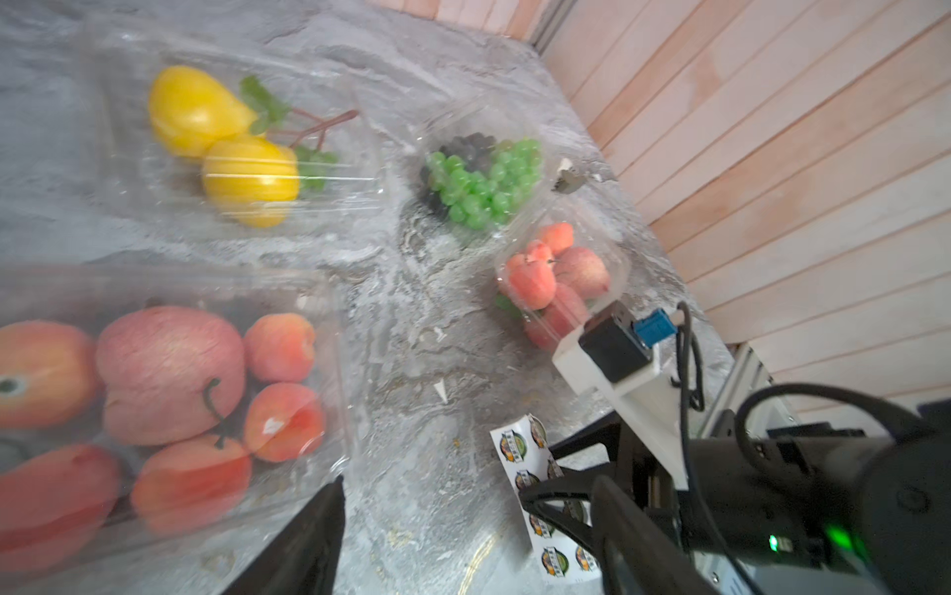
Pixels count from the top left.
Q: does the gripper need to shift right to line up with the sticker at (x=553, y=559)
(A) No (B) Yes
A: (B) Yes
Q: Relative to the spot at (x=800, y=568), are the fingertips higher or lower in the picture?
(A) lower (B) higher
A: (B) higher
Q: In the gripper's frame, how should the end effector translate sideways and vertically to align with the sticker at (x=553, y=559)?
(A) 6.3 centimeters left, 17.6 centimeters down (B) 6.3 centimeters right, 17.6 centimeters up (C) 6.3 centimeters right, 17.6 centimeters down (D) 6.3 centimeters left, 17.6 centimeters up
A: (C) 6.3 centimeters right, 17.6 centimeters down
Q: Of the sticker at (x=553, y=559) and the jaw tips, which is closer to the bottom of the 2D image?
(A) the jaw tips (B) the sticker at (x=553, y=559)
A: (B) the sticker at (x=553, y=559)
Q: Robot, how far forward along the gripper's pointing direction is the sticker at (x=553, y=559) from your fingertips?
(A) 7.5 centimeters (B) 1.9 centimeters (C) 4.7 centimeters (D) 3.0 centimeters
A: (A) 7.5 centimeters
